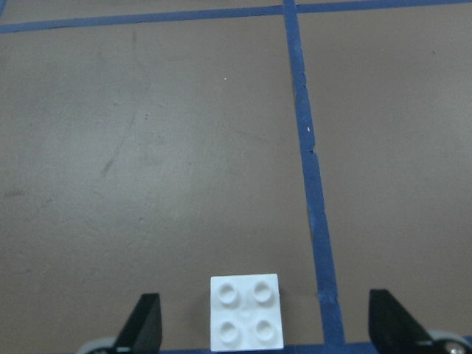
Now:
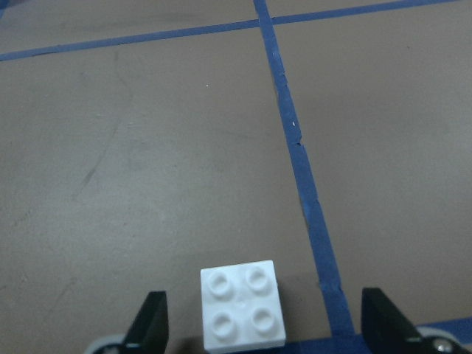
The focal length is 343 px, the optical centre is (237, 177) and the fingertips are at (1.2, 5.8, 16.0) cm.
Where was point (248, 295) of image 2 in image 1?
[253, 305]
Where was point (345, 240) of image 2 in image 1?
[346, 254]
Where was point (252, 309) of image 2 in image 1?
[255, 319]
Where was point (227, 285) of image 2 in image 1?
[234, 295]
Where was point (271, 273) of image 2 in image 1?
[275, 286]
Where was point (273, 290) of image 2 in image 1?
[276, 302]
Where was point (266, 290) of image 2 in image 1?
[269, 302]
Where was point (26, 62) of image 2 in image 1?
[44, 35]
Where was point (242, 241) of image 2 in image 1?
[249, 247]
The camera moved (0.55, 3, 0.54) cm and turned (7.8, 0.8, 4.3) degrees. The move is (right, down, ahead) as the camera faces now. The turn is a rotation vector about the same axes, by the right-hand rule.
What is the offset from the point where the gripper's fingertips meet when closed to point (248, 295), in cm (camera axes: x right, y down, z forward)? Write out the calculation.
Same point in image 1: (253, 305)
Lens distortion: small
Without the rotation = (253, 305) rotated by (-7.8, -0.8, -4.3) degrees = (261, 360)
Disparity in y = 360 - 295 = 65 px
Pixels from centre = 360 - 177 = 183 px
Depth = (focal length × move down - pixels from centre × move ahead) / disparity = (343 × 3 - 183 × 0.54) / 65 = (1029 - 98.82) / 65 = 930.18 / 65 = 14.3 cm
Right of the camera = (x - centre x) × depth / focal length = (248 - 237) × 14.3 / 343 = 0.5 cm
Down from the camera = (y - centre y) × depth / focal length = (295 - 177) × 14.3 / 343 = 4.9 cm
From the fingertips = (right, down, depth) - fingertips = (0.5, 4.9, 14.3) - (1.2, 5.8, 16.0) = (-0.7, -0.9, -1.7) cm
Would closing now pinch that exact spot? maybe
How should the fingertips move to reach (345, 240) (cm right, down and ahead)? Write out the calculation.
Same point in image 1: (346, 254)
Lens distortion: small
Without the rotation = (346, 254) rotated by (-7.8, -0.8, -4.3) degrees = (352, 296)
Disparity in y = 296 - 240 = 56 px
Pixels from centre = 296 - 177 = 119 px
Depth = (focal length × move down - pixels from centre × move ahead) / disparity = (343 × 3 - 119 × 0.54) / 56 = (1029 - 64.26) / 56 = 964.74 / 56 = 17.2 cm
Right of the camera = (x - centre x) × depth / focal length = (345 - 237) × 17.2 / 343 = 5.4 cm
Down from the camera = (y - centre y) × depth / focal length = (240 - 177) × 17.2 / 343 = 3.2 cm
From the fingertips = (right, down, depth) - fingertips = (5.4, 3.2, 17.2) - (1.2, 5.8, 16.0) = (4.2, -2.6, 1.2) cm
Would closing now pinch that exact spot? no
